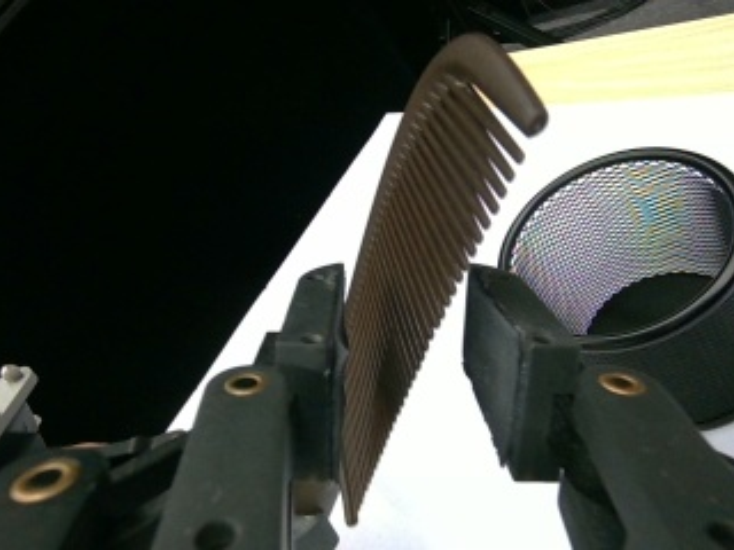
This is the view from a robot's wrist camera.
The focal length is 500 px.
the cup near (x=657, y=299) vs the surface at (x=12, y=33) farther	The surface at (x=12, y=33)
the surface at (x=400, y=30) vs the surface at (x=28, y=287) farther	The surface at (x=400, y=30)
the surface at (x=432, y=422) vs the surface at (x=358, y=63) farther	The surface at (x=358, y=63)
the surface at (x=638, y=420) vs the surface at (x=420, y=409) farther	The surface at (x=420, y=409)
